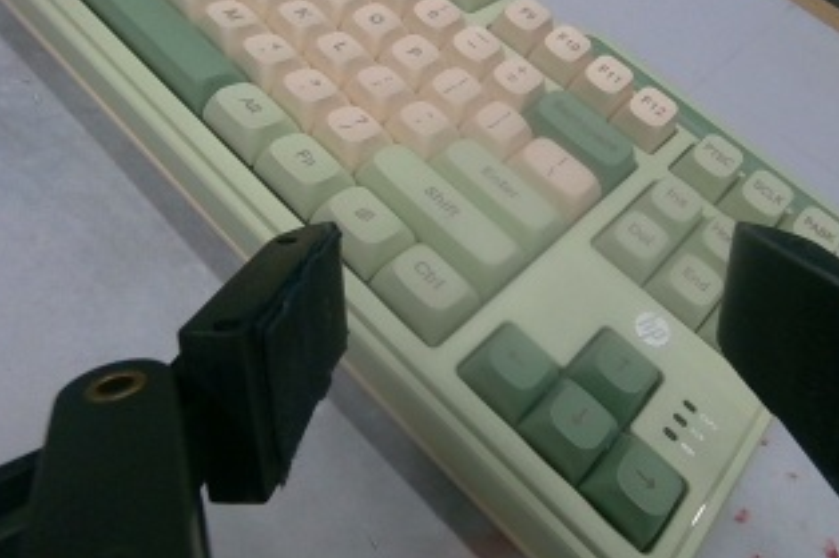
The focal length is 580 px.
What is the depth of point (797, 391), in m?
0.082
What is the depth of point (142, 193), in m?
0.167
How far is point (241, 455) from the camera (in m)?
0.068
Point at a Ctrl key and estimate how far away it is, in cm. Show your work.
Position in the image: (420, 287)
Opposite edges: (392, 258), (458, 325)
Apparent size = sqrt((458 - 392)**2 + (325 - 258)**2) = 94 px
Real size ~ 2.3 cm
Distance = focal length * real size / apparent size = 580 * 2.3 / 94 = 14.2 cm
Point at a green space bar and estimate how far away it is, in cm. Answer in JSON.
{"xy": [164, 38], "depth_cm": 16.6}
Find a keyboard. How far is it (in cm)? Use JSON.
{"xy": [354, 89], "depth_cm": 17.5}
